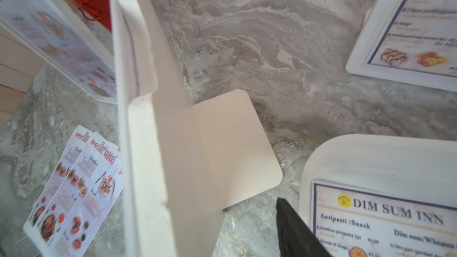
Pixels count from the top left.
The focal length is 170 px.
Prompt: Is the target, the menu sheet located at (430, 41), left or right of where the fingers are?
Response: Right, that's it.

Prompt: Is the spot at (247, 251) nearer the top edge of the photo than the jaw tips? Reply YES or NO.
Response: NO.

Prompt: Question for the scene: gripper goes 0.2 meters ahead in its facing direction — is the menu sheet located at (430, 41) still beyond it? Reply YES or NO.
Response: NO

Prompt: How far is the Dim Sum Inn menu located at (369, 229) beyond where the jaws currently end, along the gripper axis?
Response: Roughly 51 millimeters.

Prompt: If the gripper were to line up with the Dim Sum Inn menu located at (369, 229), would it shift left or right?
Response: Right.

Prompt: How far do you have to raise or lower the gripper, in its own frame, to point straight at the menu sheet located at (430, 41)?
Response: It's 72 millimeters up.

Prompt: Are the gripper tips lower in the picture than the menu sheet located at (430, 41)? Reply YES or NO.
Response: YES.

